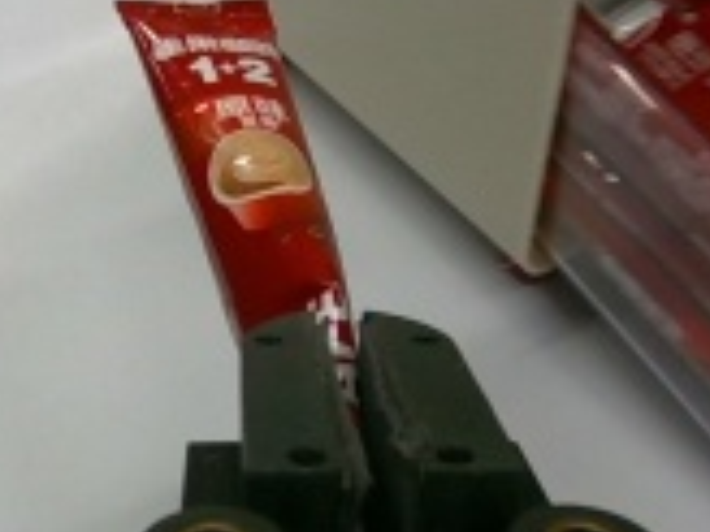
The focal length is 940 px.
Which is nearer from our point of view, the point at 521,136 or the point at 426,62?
the point at 521,136

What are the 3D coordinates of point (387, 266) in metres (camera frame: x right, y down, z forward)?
(0.008, 0.000, 0.247)

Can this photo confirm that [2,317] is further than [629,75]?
Yes

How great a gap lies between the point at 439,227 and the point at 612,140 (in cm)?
8.1

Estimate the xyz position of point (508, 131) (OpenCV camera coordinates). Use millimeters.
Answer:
(31, -28, 201)

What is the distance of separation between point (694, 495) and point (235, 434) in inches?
3.87

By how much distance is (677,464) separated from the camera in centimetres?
20.4

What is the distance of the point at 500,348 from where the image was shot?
22.8 centimetres

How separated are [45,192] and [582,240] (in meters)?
0.156

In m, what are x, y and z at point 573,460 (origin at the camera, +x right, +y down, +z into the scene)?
(0.046, 0.042, 0.205)

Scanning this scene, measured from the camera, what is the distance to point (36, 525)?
7.70 inches

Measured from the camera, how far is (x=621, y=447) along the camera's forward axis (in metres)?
0.207

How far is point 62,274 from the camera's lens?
0.814ft

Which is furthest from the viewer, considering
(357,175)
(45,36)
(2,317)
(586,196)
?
(45,36)

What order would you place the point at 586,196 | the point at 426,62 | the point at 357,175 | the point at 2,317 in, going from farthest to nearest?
the point at 357,175
the point at 2,317
the point at 426,62
the point at 586,196

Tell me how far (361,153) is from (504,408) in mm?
97

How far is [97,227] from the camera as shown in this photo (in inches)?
10.25

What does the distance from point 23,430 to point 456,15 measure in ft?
0.440

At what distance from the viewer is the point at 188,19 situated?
0.498 feet

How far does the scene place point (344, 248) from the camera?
0.252 metres

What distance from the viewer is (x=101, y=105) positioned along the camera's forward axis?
30.1 cm

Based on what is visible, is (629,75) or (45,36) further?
(45,36)
